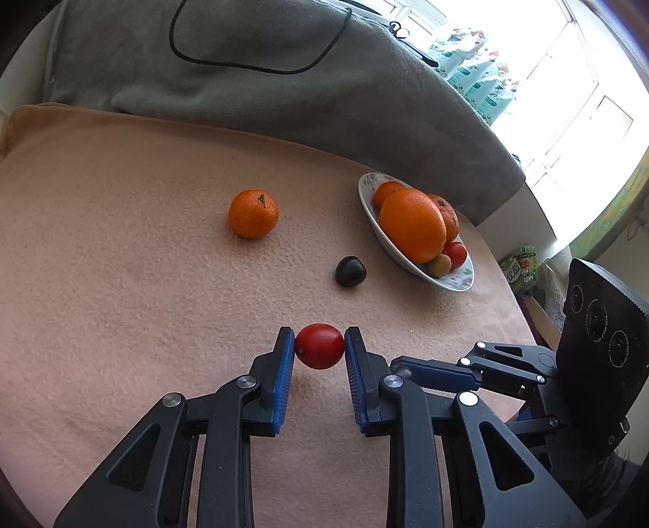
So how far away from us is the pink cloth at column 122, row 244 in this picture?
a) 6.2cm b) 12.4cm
b
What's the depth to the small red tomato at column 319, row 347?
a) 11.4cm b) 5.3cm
a
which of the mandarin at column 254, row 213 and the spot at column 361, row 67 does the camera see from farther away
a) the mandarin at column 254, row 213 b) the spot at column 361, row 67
b
